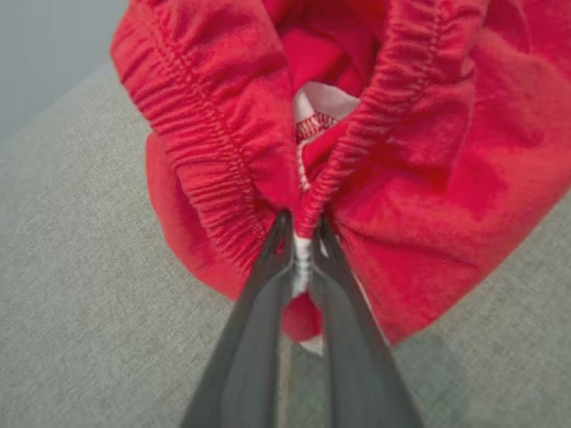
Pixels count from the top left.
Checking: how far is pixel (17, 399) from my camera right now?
12.9 centimeters
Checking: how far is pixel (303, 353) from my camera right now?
11.1 centimeters
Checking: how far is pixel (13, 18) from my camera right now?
37.4 centimeters
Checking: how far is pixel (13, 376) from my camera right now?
13.4 centimeters
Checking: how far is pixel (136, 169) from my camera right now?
16.9 centimeters
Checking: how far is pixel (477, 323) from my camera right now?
10.5 centimeters
